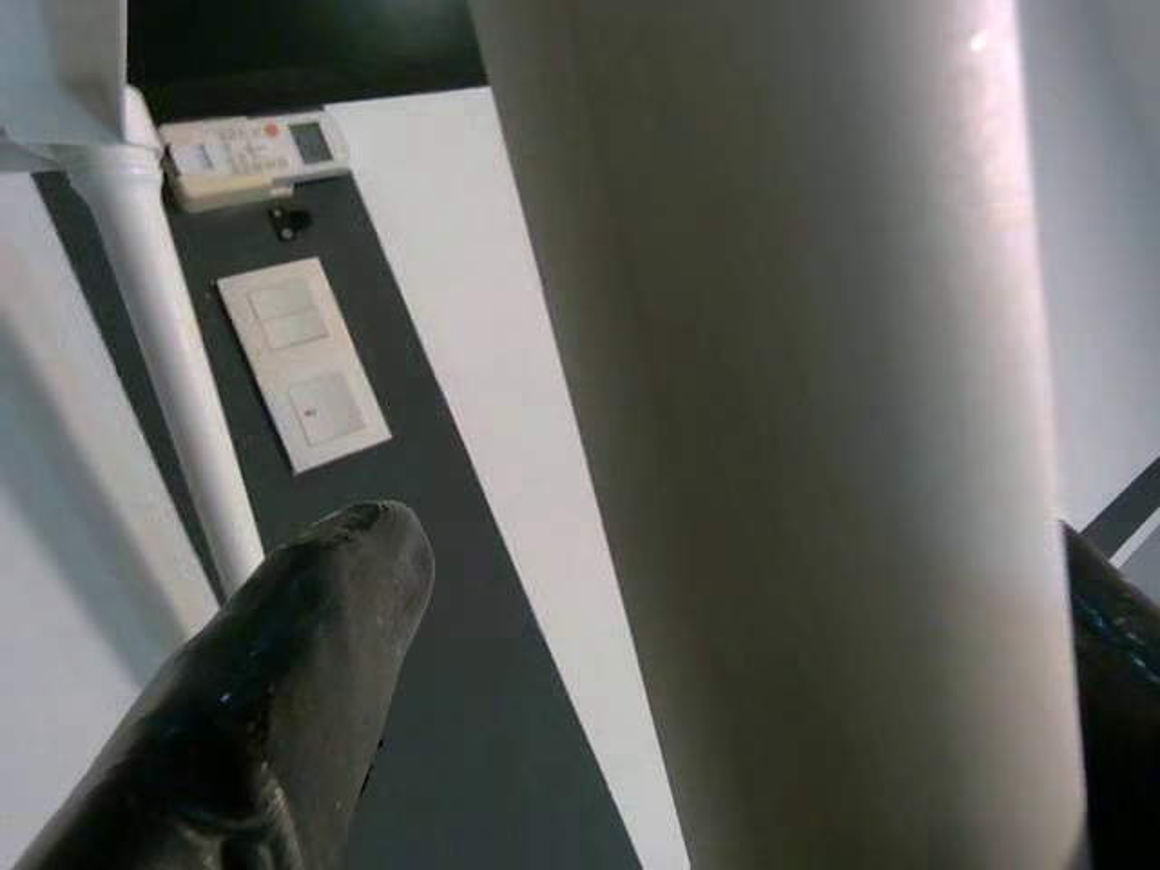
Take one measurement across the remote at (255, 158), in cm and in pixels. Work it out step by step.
True span ~ 6.5 cm
Edge pixels: (251, 119), (261, 200)
Span in pixels = sqrt((261 - 251)**2 + (200 - 119)**2) = 82 px
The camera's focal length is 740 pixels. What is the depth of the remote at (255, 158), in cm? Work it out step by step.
Distance = focal length * true span / span in pixels = 740 * 6.5 / 82 = 58.7 cm
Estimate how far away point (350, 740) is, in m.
0.07
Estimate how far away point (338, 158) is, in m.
0.60
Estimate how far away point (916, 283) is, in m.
0.05
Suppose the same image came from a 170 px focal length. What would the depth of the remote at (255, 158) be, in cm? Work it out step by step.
Distance = focal length * true span / span in pixels = 170 * 6.5 / 82 = 13.5 cm
